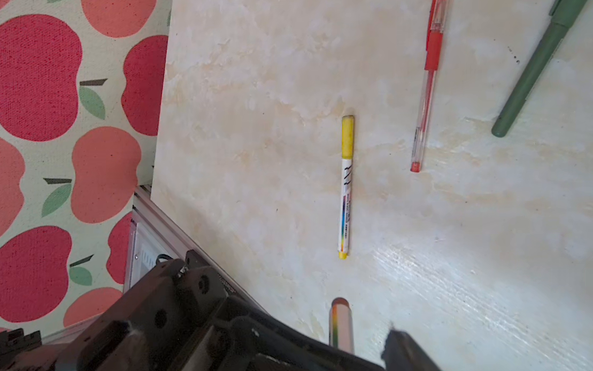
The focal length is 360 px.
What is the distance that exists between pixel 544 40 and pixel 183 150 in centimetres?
48.6

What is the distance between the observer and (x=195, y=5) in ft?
1.716

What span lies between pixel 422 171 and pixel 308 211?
5.49 inches

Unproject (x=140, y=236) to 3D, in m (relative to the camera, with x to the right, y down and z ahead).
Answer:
(-0.319, 0.095, 0.712)

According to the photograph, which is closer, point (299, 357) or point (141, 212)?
point (299, 357)

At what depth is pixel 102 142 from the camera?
2.072 feet

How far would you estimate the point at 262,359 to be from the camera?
0.488 ft

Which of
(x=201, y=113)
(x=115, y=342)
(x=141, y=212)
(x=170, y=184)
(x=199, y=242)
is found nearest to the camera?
(x=115, y=342)

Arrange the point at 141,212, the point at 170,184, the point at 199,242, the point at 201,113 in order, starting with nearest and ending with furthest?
the point at 201,113 < the point at 199,242 < the point at 170,184 < the point at 141,212

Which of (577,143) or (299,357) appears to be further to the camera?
(577,143)

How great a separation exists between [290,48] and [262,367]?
0.347 metres

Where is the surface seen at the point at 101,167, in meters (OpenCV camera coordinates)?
(-0.374, -0.032, 0.650)

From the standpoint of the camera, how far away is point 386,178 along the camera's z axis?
0.359 metres

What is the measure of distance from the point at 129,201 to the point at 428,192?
0.608m

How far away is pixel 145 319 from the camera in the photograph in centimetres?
14.1

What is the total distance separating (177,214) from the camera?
24.11 inches

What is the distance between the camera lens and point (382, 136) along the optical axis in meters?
0.357

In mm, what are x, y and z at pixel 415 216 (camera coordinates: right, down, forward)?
(107, 25, 346)

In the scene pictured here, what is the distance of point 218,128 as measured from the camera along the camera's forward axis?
517 millimetres

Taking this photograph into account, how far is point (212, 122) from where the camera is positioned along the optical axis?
52.5cm

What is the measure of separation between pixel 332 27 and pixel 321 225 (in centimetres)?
20.3

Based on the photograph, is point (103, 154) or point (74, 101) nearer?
point (74, 101)

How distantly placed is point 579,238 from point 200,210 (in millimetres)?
456
